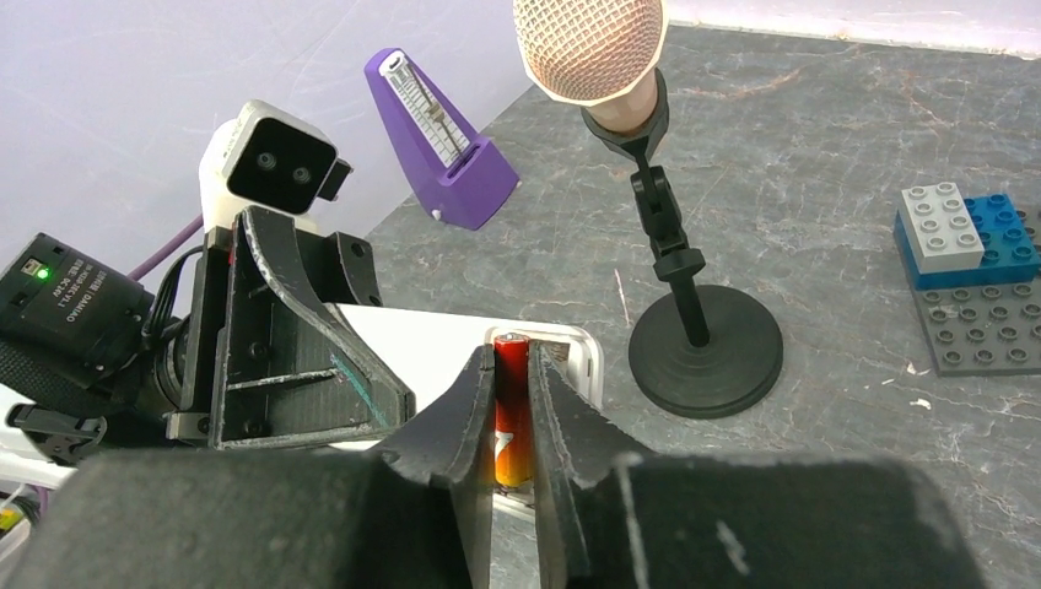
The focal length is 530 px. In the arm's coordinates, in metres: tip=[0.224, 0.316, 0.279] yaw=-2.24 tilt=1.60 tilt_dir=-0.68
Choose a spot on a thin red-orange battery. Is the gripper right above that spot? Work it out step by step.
Thin red-orange battery: pixel (514, 469)
Going straight down, the gripper lands at: (512, 357)
Gap right in the image: about -0.005 m
Gap up in the image: about -0.027 m
Image right, in the arm's axes = (cos(yaw), sin(yaw)) = (cos(-2.24), sin(-2.24)) = (-0.620, -0.784)
Image up, in the arm's axes = (-sin(yaw), cos(yaw)) = (0.784, -0.620)
Move = gap right * image right + gap up * image up = -0.005 * (-0.620, -0.784) + (-0.027) * (0.784, -0.620) = (-0.018, 0.021) m
New position = tip + move = (0.224, 0.316) + (-0.018, 0.021) = (0.206, 0.337) m
Length of the move = sqrt((-0.018)^2 + 0.021^2) = 0.028 m
Lined up (within 0.02 m)? 0.028 >= 0.02, so no
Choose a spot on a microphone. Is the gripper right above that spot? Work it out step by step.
Microphone: pixel (591, 42)
Going straight down, the gripper lands at: (512, 357)
Gap right in the image: about 0.042 m
Gap up in the image: about 0.069 m
Image right, in the arm's axes = (cos(yaw), sin(yaw)) = (cos(-2.24), sin(-2.24)) = (-0.620, -0.784)
Image up, in the arm's axes = (-sin(yaw), cos(yaw)) = (0.784, -0.620)
Move = gap right * image right + gap up * image up = 0.042 * (-0.620, -0.784) + 0.069 * (0.784, -0.620) = (0.028, -0.076) m
New position = tip + move = (0.224, 0.316) + (0.028, -0.076) = (0.252, 0.240) m
Length of the move = sqrt(0.028^2 + (-0.076)^2) = 0.081 m
Lined up (within 0.02 m)? 0.081 >= 0.02, so no
